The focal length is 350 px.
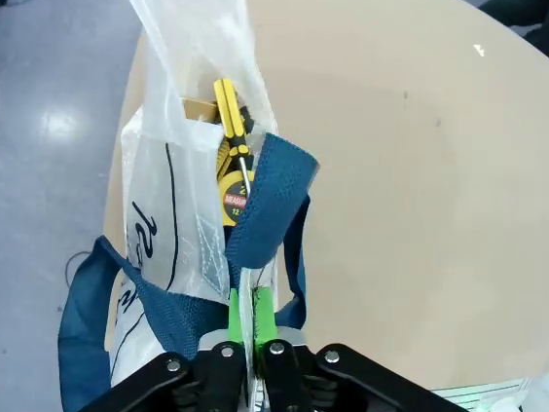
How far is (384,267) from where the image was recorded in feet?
1.46

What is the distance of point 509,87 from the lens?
424 mm

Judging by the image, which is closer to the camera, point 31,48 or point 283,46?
point 283,46

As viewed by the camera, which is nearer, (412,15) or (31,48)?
(412,15)

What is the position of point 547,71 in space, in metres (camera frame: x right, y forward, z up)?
(0.447, 0.425, 0.232)

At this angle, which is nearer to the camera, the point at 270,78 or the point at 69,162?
the point at 270,78

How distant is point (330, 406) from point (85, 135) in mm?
1401

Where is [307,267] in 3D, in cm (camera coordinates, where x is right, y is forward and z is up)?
(4.0, 42.9, -7.6)

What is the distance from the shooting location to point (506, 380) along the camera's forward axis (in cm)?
53.6

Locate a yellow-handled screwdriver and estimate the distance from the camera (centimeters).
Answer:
[232, 125], 14.0 centimeters

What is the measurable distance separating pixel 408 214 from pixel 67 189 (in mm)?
1299

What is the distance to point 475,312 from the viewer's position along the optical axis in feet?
1.59

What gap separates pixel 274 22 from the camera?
0.37 meters

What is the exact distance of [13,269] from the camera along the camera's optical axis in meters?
1.21

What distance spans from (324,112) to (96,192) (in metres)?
1.16

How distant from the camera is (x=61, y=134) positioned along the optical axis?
121.1 cm

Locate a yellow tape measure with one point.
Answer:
(236, 196)

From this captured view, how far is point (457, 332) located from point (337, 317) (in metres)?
0.22

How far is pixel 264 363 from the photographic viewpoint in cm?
10.0
